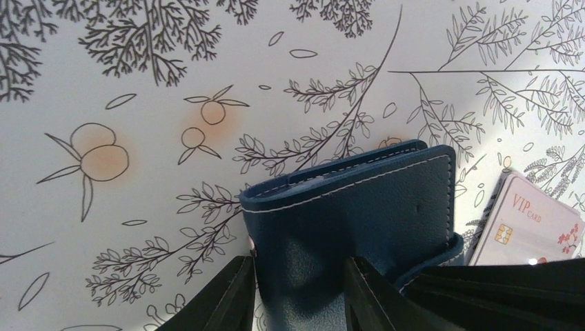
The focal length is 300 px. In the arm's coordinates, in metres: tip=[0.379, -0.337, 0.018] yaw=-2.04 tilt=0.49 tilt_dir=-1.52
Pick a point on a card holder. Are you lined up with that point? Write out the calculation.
Card holder: at (359, 207)
Spot straight below the gripper: (299, 272)
Error right in the image ≈ 0.016 m
Error up in the image ≈ 0.022 m
Image right, in the arm's axes = (cos(yaw), sin(yaw)) = (cos(-2.04), sin(-2.04)) = (-0.452, -0.892)
Image up, in the arm's axes = (-sin(yaw), cos(yaw)) = (0.892, -0.452)
Move = error right × image right + error up × image up = 0.016 × (-0.452, -0.892) + 0.022 × (0.892, -0.452) = (0.012, -0.024) m
Target = tip + move = (0.379, -0.337) + (0.012, -0.024) = (0.391, -0.361) m
Distance to move = √(0.012² + (-0.024)²) = 0.027 m
Lined up (within 0.02 m)? 0.027 ≥ 0.02, so no
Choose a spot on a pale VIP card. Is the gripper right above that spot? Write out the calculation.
Pale VIP card: at (524, 227)
Spot straight below the gripper: (299, 272)
Error right in the image ≈ 0.131 m
Error up in the image ≈ -0.013 m (measured parallel to the ground, though from here the point appears above the landing spot)
Image right, in the arm's axes = (cos(yaw), sin(yaw)) = (cos(-2.04), sin(-2.04)) = (-0.452, -0.892)
Image up, in the arm's axes = (-sin(yaw), cos(yaw)) = (0.892, -0.452)
Move = error right × image right + error up × image up = 0.131 × (-0.452, -0.892) + (-0.013) × (0.892, -0.452) = (-0.071, -0.111) m
Target = tip + move = (0.379, -0.337) + (-0.071, -0.111) = (0.308, -0.448) m
Distance to move = √((-0.071)² + (-0.111)²) = 0.132 m
Lined up (within 0.02 m)? 0.132 ≥ 0.02, so no
